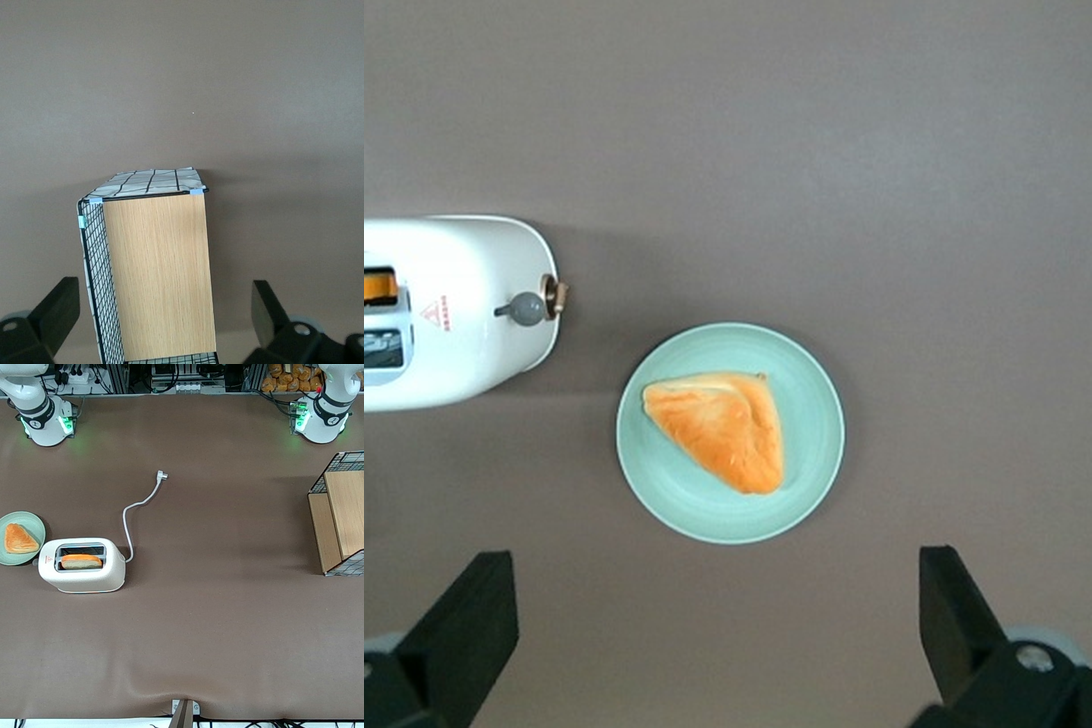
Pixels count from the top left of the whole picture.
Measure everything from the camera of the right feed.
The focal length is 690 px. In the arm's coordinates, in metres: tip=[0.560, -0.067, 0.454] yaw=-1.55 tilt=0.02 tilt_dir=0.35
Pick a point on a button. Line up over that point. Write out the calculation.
Button: pixel (523, 307)
Where the gripper would land: (761, 309)
Error right in the image ≈ -0.163 m
Error up in the image ≈ 0.020 m
Image right, in the arm's axes = (cos(yaw), sin(yaw)) = (cos(-1.55), sin(-1.55)) = (0.021, -1.000)
Image up, in the arm's axes = (-sin(yaw), cos(yaw)) = (1.000, 0.021)
Move = error right × image right + error up × image up = -0.163 × (0.021, -1.000) + 0.020 × (1.000, 0.021) = (0.017, 0.163) m
Goal = tip + move = (0.560, -0.067) + (0.017, 0.163) = (0.577, 0.096) m
Length of the move = √(0.017² + 0.163²) = 0.164 m
Lined up to begin with (within 0.02 m)? 0.164 ≥ 0.02, so no
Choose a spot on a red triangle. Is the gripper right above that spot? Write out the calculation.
Red triangle: pixel (436, 310)
Where the gripper would land: (761, 309)
Error right in the image ≈ -0.209 m
Error up in the image ≈ 0.022 m
Image right, in the arm's axes = (cos(yaw), sin(yaw)) = (cos(-1.55), sin(-1.55)) = (0.021, -1.000)
Image up, in the arm's axes = (-sin(yaw), cos(yaw)) = (1.000, 0.021)
Move = error right × image right + error up × image up = -0.209 × (0.021, -1.000) + 0.022 × (1.000, 0.021) = (0.018, 0.209) m
Goal = tip + move = (0.560, -0.067) + (0.018, 0.209) = (0.578, 0.142) m
Length of the move = √(0.018² + 0.209²) = 0.210 m
Lined up (within 0.02 m)? 0.210 ≥ 0.02, so no
